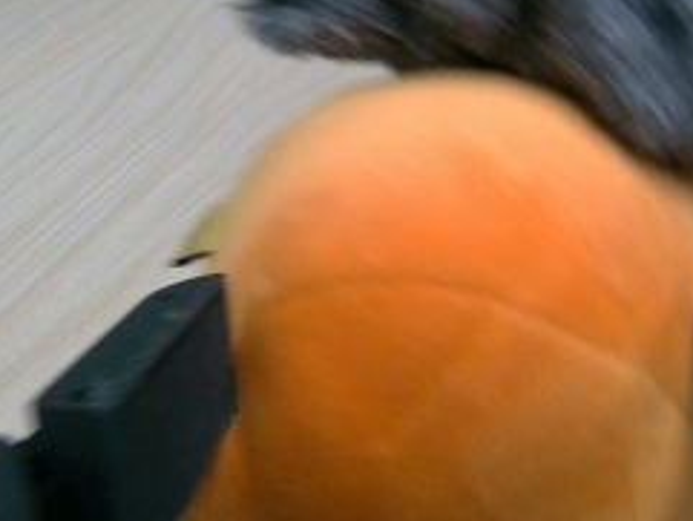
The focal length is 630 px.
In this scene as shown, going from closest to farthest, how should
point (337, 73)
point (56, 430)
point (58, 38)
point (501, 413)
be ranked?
point (56, 430) < point (501, 413) < point (337, 73) < point (58, 38)

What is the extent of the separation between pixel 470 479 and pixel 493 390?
0.013m

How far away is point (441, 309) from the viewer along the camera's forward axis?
85 mm

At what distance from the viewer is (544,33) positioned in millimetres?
109

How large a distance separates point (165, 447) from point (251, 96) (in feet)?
0.858

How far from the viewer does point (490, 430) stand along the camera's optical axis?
3.23 inches

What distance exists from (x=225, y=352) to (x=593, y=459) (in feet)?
0.173

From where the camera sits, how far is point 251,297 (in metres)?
0.095

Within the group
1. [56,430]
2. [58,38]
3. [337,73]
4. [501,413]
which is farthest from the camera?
[58,38]

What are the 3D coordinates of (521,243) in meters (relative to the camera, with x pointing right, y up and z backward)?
(0.025, 0.002, -0.085)

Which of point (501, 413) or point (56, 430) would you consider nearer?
point (56, 430)

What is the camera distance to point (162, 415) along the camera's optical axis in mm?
71

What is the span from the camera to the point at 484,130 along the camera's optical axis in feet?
0.301

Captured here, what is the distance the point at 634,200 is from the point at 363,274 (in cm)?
4.3

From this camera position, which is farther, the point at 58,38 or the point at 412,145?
the point at 58,38

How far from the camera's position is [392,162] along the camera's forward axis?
0.092 meters

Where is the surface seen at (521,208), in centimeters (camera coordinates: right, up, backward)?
(2.5, 0.7, -8.7)

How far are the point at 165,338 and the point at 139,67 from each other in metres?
0.303

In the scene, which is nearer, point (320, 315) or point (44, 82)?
point (320, 315)

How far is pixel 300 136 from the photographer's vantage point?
10.2cm

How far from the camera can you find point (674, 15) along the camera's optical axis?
106mm

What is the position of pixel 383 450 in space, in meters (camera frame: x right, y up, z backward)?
(0.005, -0.026, -0.086)

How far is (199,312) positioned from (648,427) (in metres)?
0.062
